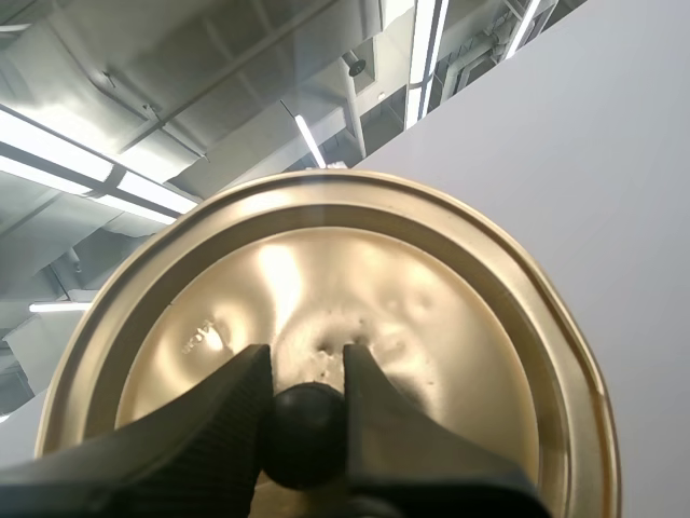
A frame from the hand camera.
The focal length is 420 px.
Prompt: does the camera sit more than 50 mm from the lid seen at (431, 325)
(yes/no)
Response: yes

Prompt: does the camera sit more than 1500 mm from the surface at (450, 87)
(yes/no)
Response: yes

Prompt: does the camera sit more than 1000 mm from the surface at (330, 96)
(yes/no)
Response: yes

